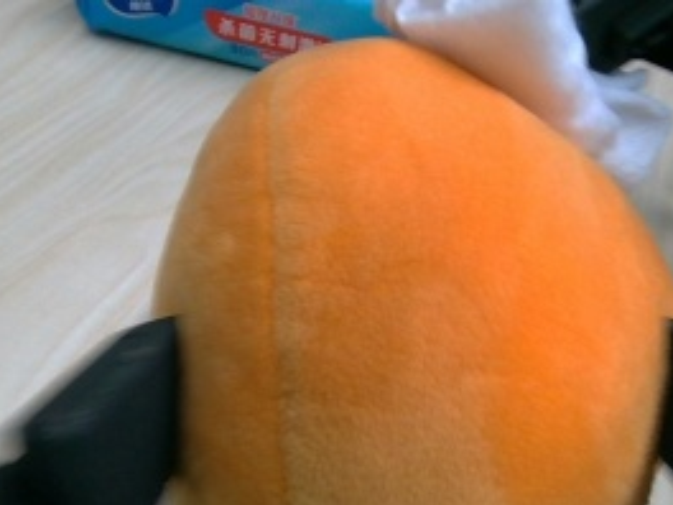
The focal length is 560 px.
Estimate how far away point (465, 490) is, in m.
0.067
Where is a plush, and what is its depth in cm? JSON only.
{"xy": [416, 289], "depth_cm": 7.0}
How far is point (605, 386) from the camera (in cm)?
7.5
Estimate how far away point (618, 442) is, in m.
0.076
